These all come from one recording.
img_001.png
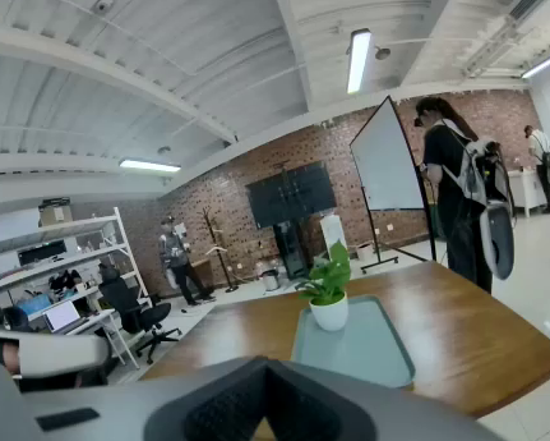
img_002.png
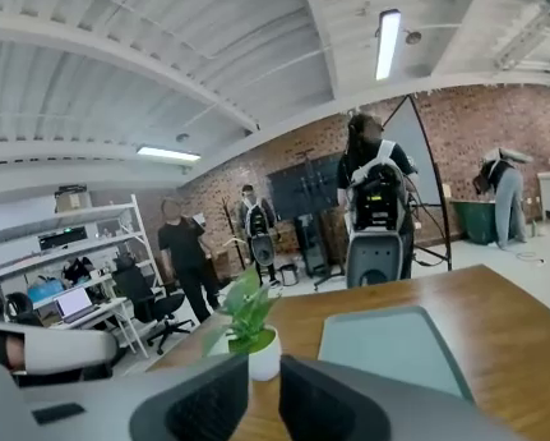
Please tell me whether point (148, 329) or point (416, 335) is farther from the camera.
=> Farther: point (148, 329)
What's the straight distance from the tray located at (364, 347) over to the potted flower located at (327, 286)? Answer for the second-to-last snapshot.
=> It's about 0.17 metres.
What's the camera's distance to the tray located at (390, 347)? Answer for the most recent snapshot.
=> The camera is 0.30 metres from the tray located at (390, 347).
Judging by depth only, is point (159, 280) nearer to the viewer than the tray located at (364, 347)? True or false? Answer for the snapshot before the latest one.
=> false
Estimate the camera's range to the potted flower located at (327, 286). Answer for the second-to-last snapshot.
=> Estimated at 0.46 metres.
